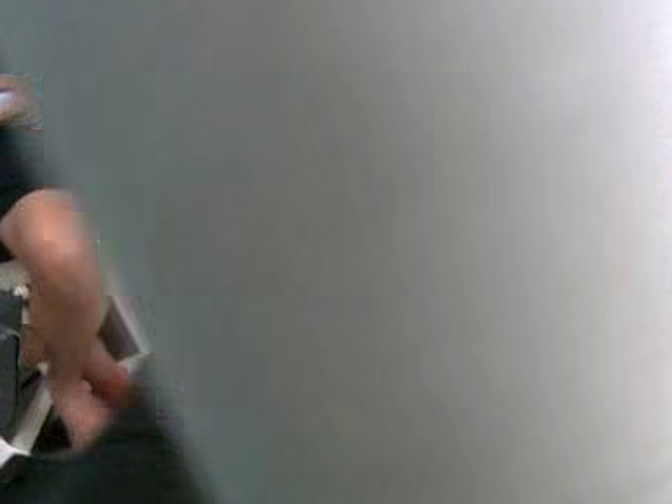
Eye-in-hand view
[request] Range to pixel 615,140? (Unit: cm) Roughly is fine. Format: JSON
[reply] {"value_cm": 5}
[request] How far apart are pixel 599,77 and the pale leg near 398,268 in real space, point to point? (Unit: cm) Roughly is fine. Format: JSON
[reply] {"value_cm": 2}
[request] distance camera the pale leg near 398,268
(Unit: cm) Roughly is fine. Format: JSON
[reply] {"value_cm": 5}
